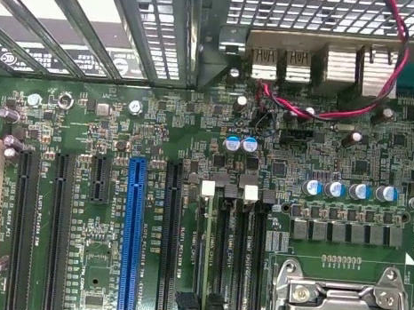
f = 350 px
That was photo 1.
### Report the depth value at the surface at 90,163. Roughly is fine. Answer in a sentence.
Relative to the camera, the surface at 90,163 sits at a depth of 8 inches.

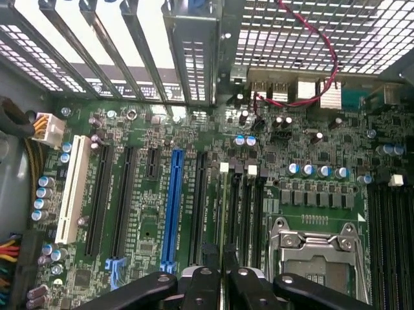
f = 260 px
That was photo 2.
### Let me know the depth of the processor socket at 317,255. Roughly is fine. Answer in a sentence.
The processor socket at 317,255 has a depth from the camera of 8 inches.

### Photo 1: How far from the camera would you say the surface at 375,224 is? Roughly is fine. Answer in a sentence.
The surface at 375,224 appears at a camera distance of 8 inches.

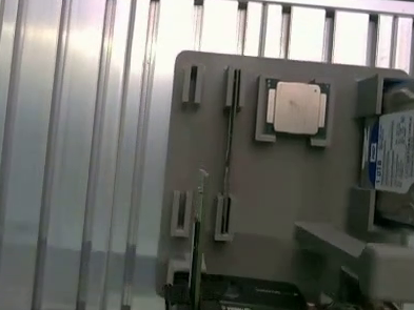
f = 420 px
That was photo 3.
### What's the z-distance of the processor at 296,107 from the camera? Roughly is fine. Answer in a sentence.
Along the camera's viewing axis, the processor at 296,107 is 14 inches out.

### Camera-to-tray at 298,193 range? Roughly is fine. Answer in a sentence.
Seen from the camera, the tray at 298,193 lies at a depth of 14 inches.

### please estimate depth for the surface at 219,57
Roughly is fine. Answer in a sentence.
Measured from the camera, the surface at 219,57 is 14 inches away.

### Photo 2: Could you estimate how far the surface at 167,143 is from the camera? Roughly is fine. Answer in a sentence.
The camera is separated from the surface at 167,143 by 9 inches.

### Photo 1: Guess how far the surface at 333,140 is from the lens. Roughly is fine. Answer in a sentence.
Along the camera's viewing axis, the surface at 333,140 is 8 inches out.

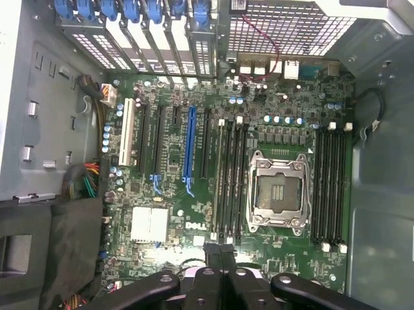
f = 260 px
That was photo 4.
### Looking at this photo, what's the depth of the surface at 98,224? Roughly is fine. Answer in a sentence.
The image puts the surface at 98,224 at a depth of 12 inches.

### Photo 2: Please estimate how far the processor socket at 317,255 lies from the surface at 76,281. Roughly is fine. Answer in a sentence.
The vector from the processor socket at 317,255 to the surface at 76,281 has a length of 7 inches.

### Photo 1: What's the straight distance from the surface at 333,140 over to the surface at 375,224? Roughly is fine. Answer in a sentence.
The real-world distance between the surface at 333,140 and the surface at 375,224 is approximately 2 inches.

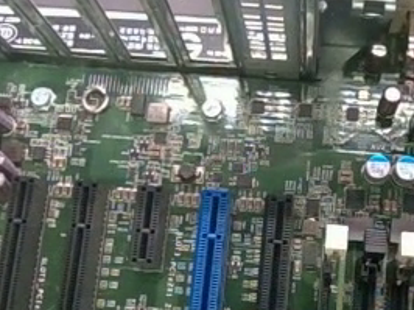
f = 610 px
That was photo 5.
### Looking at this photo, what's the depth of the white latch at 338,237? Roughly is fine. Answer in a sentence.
Along the camera's viewing axis, the white latch at 338,237 is 7 inches out.

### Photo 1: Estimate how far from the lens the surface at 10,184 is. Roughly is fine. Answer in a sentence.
The depth at the surface at 10,184 is 7 inches.

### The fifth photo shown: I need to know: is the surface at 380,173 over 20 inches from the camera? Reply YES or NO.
NO

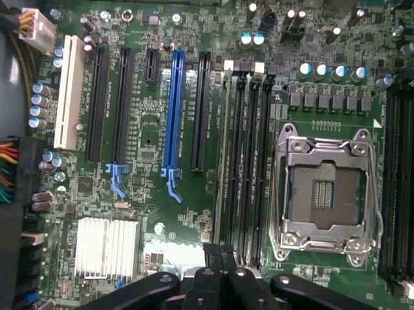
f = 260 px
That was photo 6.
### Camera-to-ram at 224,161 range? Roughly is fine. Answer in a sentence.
Seen from the camera, the ram at 224,161 lies at a depth of 8 inches.

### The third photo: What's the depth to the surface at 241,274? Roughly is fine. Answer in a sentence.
The surface at 241,274 is at a depth of 14 inches.

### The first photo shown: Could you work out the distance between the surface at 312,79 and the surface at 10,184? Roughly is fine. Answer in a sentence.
The Euclidean distance from the surface at 312,79 to the surface at 10,184 measures 7 inches.

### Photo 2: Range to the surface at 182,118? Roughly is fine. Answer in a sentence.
Relative to the camera, the surface at 182,118 sits at a depth of 9 inches.

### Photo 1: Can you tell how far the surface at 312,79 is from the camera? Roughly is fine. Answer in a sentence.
The camera is separated from the surface at 312,79 by 8 inches.

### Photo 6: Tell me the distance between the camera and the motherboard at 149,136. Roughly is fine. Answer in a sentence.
The depth at the motherboard at 149,136 is 8 inches.

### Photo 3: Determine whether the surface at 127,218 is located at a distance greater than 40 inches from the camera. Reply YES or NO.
NO

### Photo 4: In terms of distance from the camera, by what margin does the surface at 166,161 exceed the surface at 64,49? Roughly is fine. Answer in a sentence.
The surface at 166,161 sits deeper in the scene than the surface at 64,49, by 3 inches.

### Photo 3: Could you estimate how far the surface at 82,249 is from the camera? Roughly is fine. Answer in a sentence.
The z-distance from the camera to the surface at 82,249 is 14 inches.

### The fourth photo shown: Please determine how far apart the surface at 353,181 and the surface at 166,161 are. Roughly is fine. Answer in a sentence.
Taking depth into account, the surface at 353,181 and the surface at 166,161 are 9 inches apart.

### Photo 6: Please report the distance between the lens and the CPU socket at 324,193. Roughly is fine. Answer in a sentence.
The CPU socket at 324,193 appears at a camera distance of 7 inches.

